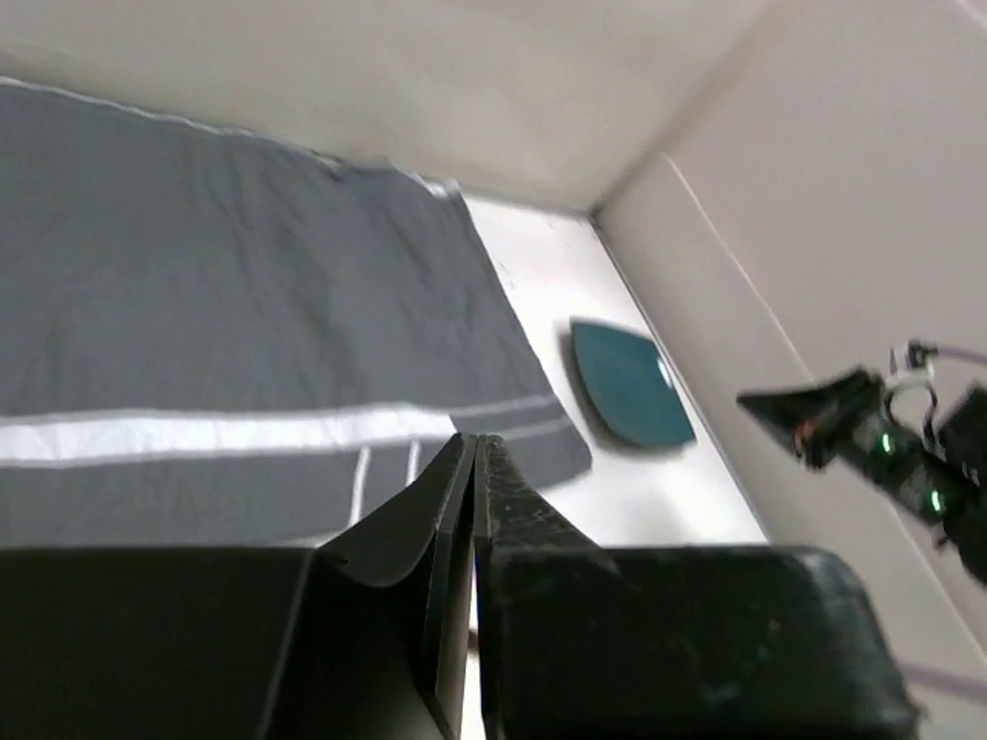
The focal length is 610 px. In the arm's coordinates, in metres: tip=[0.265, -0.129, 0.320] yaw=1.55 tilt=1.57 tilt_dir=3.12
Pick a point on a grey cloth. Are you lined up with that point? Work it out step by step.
Grey cloth: at (193, 269)
Going straight down, the gripper lands at: (192, 685)
Offset right in the image ≈ -0.090 m
Offset up in the image ≈ 0.307 m
Image right, in the arm's axes = (cos(yaw), sin(yaw)) = (cos(1.55), sin(1.55)) = (0.021, 1.000)
Image up, in the arm's axes = (-sin(yaw), cos(yaw)) = (-1.000, 0.021)
Move = offset right × image right + offset up × image up = -0.090 × (0.021, 1.000) + 0.307 × (-1.000, 0.021) = (-0.309, -0.084) m
Target = tip + move = (0.265, -0.129) + (-0.309, -0.084) = (-0.044, -0.213) m
Distance to move = √((-0.309)² + (-0.084)²) = 0.320 m
Lined up (within 0.02 m)? 0.320 ≥ 0.02, so no
